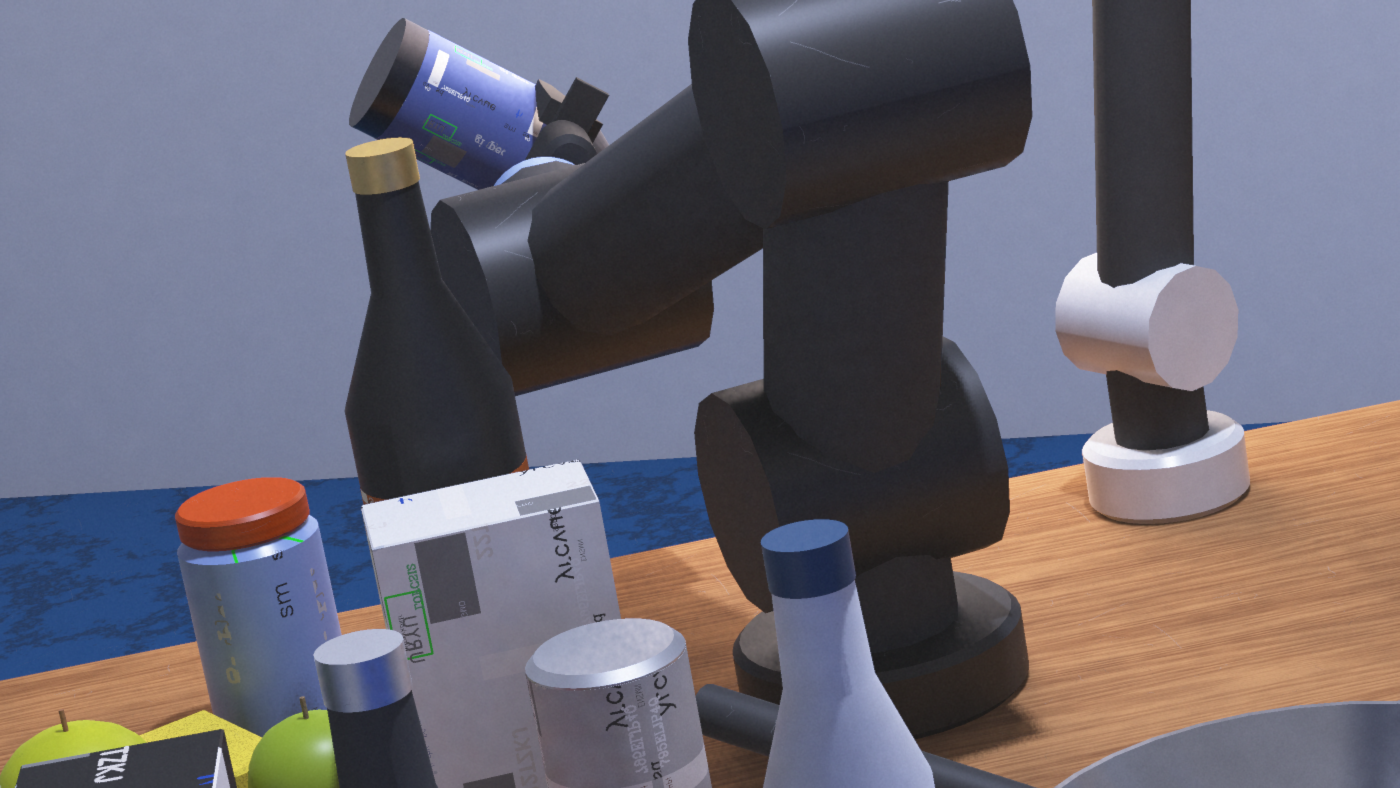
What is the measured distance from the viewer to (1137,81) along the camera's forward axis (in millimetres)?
1809

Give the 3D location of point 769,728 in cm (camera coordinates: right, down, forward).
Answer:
(2.9, 13.9, 151.5)

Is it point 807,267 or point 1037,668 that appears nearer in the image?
point 807,267

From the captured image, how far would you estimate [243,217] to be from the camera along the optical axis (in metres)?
4.666

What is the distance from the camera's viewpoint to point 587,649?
147.3cm

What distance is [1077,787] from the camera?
1460 millimetres

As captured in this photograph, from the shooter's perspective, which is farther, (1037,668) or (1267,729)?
(1037,668)

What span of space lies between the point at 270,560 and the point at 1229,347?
1.639 ft

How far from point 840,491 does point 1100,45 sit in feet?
1.079

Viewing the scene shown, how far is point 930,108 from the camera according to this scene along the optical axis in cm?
149.2

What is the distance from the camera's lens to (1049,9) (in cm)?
425.6

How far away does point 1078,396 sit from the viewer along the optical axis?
173.51 inches

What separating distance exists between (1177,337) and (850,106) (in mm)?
400

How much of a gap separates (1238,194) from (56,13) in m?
1.523

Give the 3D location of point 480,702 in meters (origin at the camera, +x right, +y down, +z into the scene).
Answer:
(-0.093, 0.130, 1.538)

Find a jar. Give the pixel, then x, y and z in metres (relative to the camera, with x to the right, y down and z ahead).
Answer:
(257,598), at (-0.209, 0.097, 1.719)

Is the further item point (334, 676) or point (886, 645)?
point (886, 645)

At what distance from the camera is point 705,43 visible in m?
1.531
